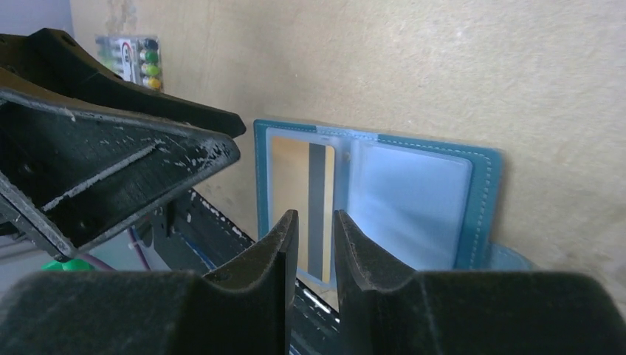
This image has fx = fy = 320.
Give the straight-line distance between the card holder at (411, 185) and the tool tip. Measure in inches. Answer in JSON.
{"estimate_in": 1.9}

